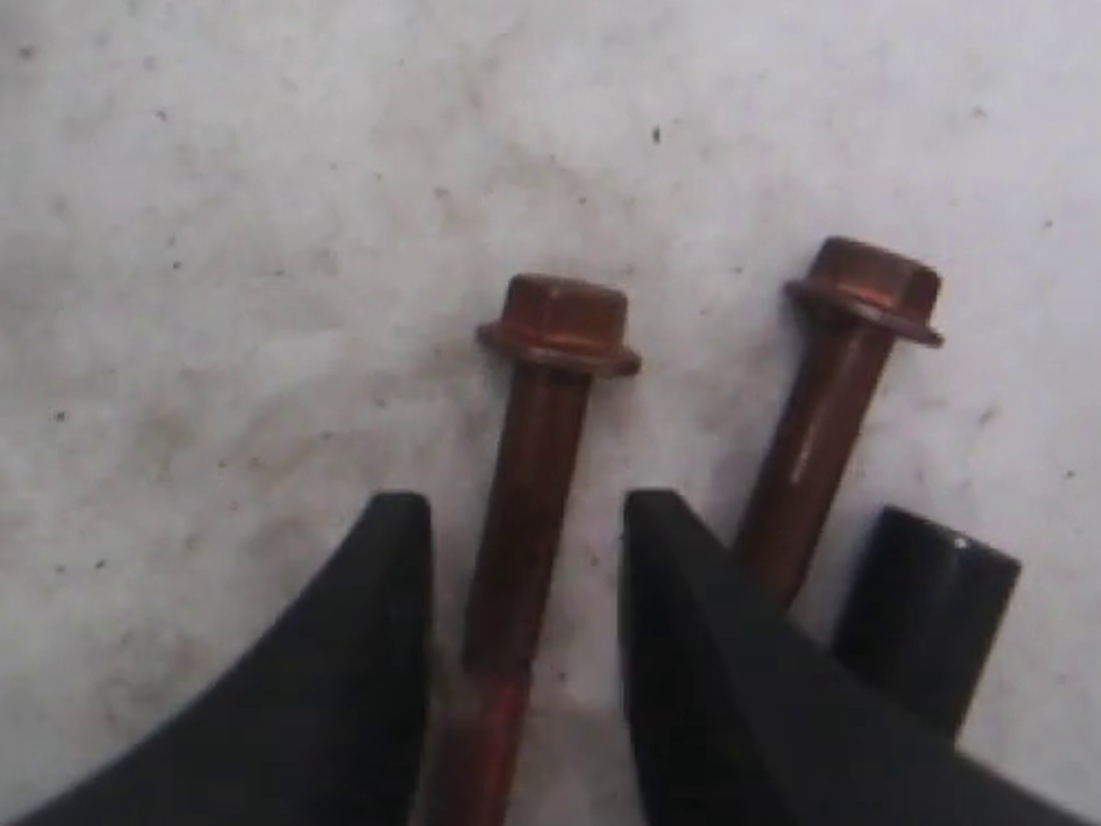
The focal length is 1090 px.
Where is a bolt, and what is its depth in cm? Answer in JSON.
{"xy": [866, 296], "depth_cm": 13.3}
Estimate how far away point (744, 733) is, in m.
0.073
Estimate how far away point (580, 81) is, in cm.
14.0
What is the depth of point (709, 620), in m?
0.088
